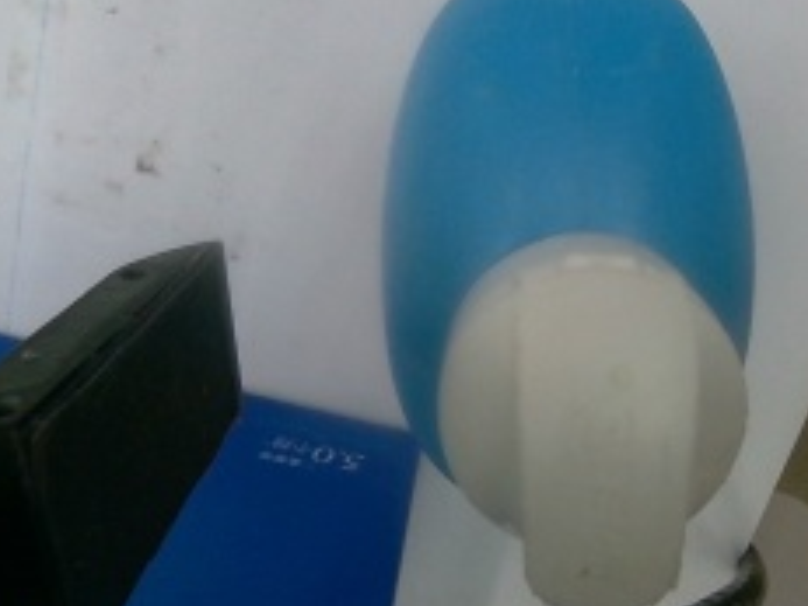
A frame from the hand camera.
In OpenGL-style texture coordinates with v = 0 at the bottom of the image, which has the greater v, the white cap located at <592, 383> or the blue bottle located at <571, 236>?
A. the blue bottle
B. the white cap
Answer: A
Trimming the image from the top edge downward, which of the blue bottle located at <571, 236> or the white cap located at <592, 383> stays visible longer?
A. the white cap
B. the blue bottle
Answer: A
